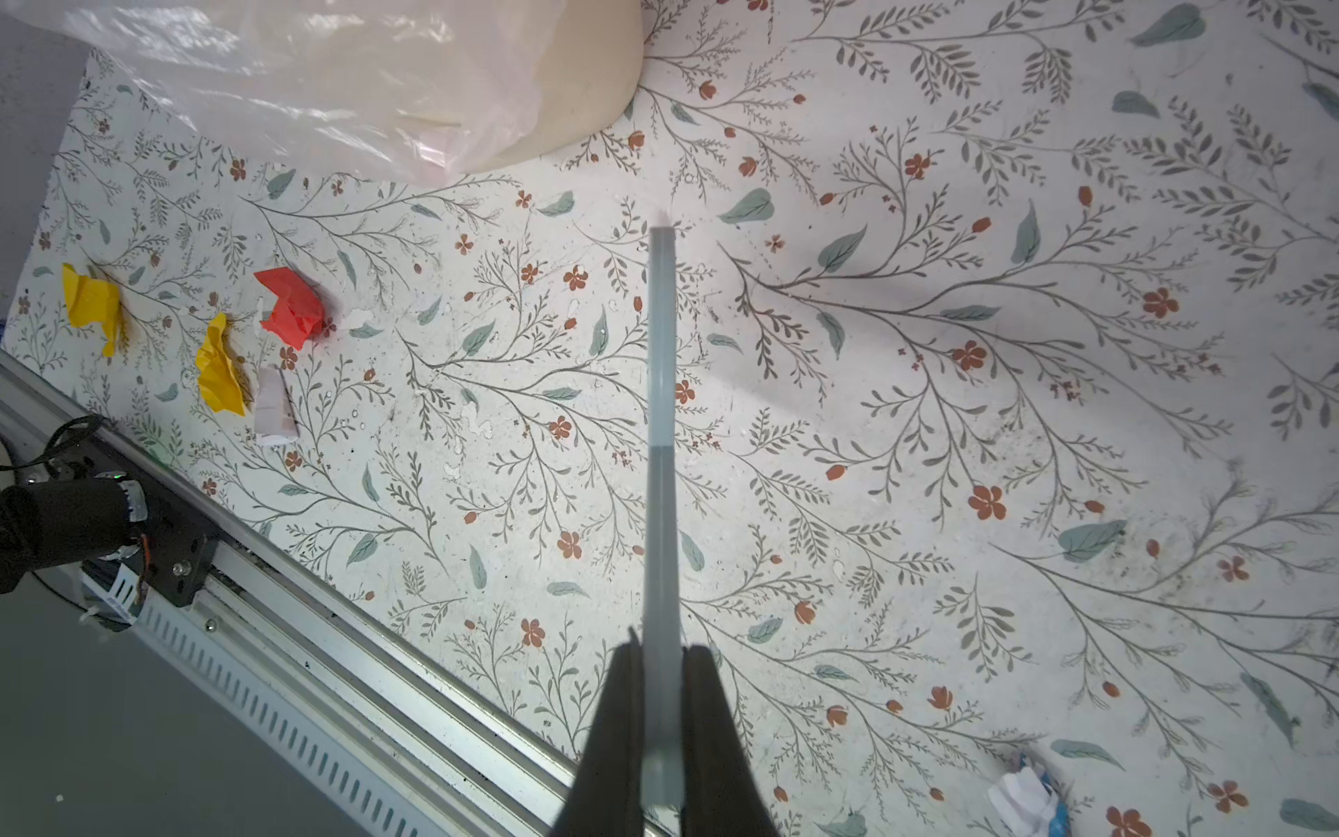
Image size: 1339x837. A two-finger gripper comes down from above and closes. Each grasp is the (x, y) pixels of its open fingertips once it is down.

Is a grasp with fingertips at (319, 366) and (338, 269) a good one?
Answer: No

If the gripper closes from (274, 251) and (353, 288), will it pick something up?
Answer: No

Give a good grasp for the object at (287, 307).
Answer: [[292, 359], [310, 263]]

